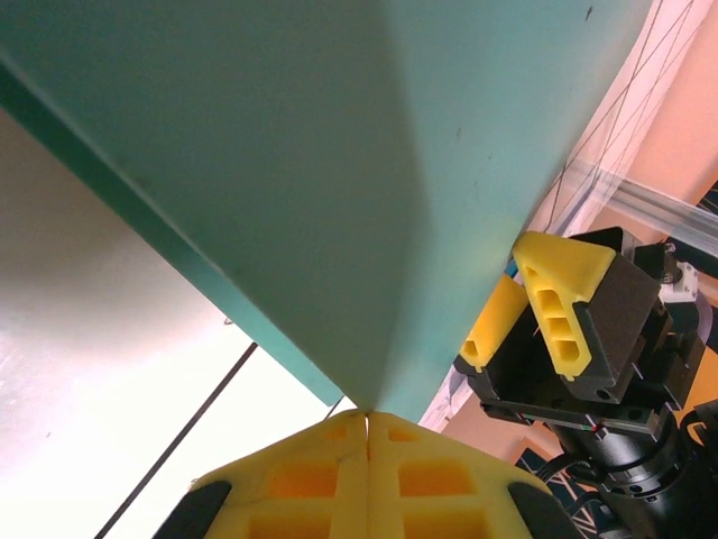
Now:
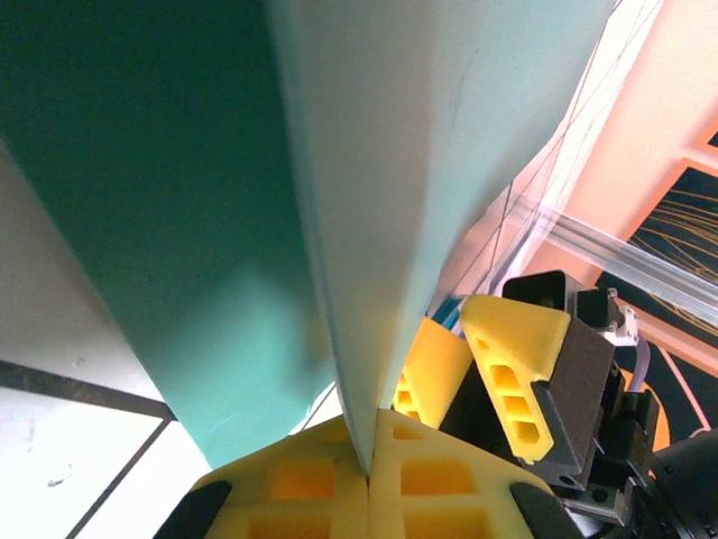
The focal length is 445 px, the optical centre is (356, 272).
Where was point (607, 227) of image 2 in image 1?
[673, 191]
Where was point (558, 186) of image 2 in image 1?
[619, 147]
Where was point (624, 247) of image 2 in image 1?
[693, 211]
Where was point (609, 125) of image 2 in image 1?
[677, 81]
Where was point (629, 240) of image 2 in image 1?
[699, 204]
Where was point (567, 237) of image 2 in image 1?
[630, 203]
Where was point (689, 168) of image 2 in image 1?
out of view
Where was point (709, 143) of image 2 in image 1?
out of view
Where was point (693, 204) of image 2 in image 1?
out of view
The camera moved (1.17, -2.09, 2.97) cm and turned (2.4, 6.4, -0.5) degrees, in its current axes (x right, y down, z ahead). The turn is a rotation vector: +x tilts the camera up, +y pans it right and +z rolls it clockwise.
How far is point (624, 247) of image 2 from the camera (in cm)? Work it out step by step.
Same point in image 1: (693, 211)
Lens distortion: small
With the camera's turn undone = (693, 211) rotated by (-2.4, -6.4, 0.5) degrees = (620, 236)
Parallax in y = 236 - 247 = -11 px
Pixels from centre = 236 - 272 = -36 px
Depth = (focal length × move down - pixels from centre × move ahead) / parallax = (445 × (-2.09) - (-36) × 2.97) / (-11) = (-930.05 - (-106.92)) / (-11) = -823.13 / (-11) = 74.8 cm
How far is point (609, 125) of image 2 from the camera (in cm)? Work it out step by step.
Same point in image 1: (677, 81)
Lens distortion: small
With the camera's turn undone = (677, 81) rotated by (-2.4, -6.4, 0.5) degrees = (604, 117)
Parallax in y = 117 - 125 = -8 px, too small to triangulate
Depth by eye ≈ 57.1 cm
